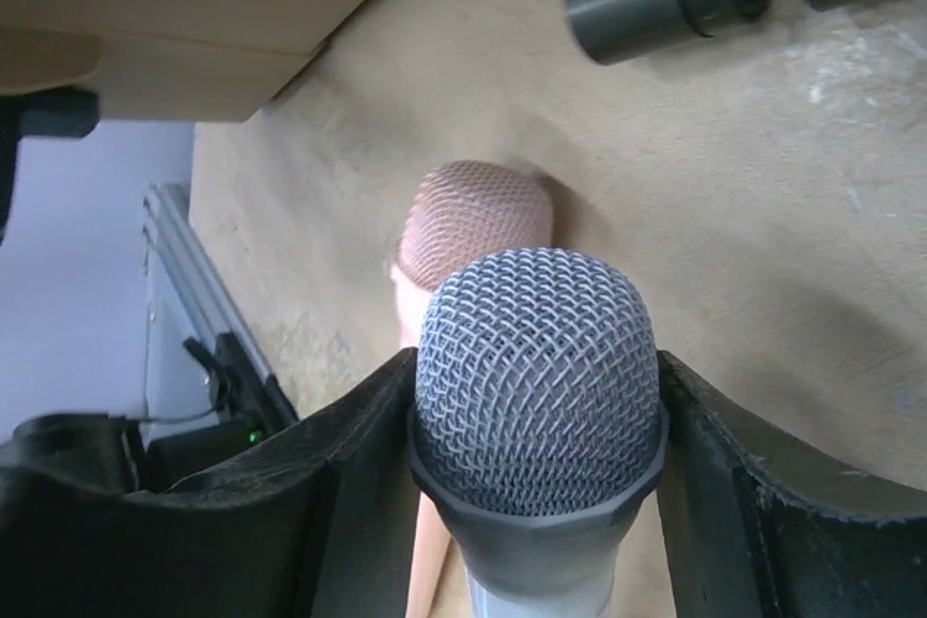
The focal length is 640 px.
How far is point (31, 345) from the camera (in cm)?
56.6
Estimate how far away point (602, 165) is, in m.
0.19
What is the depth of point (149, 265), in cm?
59.5
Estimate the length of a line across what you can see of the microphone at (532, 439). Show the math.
Physical size ≈ 4.4 cm
Opposite edges: (410, 439), (666, 439)
Apparent size = 666 - 410 = 256 px
